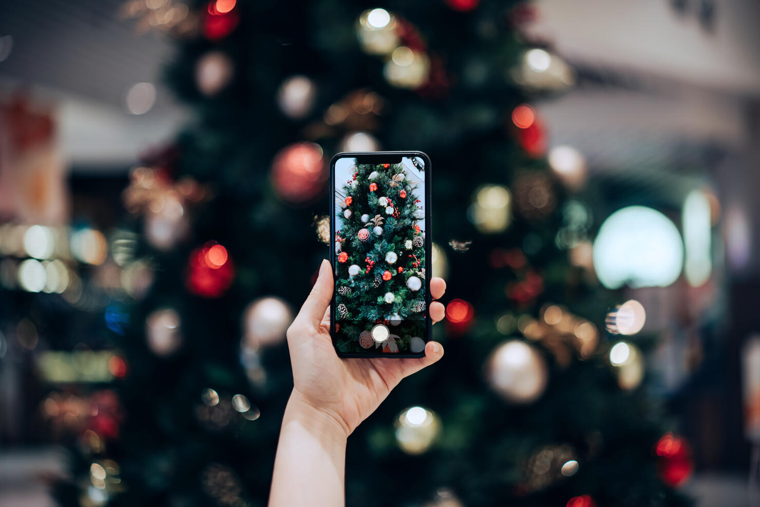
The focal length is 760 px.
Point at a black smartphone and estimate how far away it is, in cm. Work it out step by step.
Position in the image: (380, 253)
Endpoints: (380, 151), (380, 356)
Apparent span = 356 - 151 = 205 px
Actual span ≈ 14.3 cm
Distance from the camera = focal length × actual span / apparent span = 760 × 14.3 / 205 = 53.0 cm
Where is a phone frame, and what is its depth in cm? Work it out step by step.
Position in the image: (426, 242)
Endpoints: (384, 151), (388, 358)
Apparent span = √((388 - 384)² + (358 - 151)²) = 207 px
Actual span ≈ 14.5 cm
Distance from the camera = focal length × actual span / apparent span = 760 × 14.5 / 207 = 53.2 cm
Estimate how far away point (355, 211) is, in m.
0.528
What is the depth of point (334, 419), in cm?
52.6
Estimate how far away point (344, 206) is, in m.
0.529
